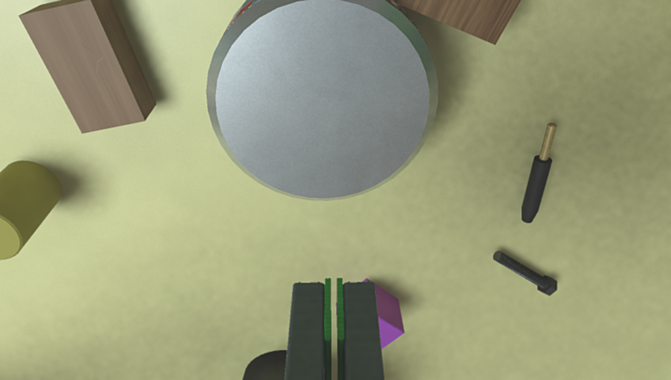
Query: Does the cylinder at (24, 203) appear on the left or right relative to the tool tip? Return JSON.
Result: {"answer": "left"}
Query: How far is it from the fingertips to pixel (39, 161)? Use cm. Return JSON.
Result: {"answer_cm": 17.5}
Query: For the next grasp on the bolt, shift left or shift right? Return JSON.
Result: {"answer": "right"}
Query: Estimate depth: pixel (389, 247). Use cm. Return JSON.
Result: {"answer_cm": 25.9}
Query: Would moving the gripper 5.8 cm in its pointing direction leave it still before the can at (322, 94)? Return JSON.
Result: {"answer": true}
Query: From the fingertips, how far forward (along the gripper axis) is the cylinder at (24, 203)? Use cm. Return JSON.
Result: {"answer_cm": 8.3}
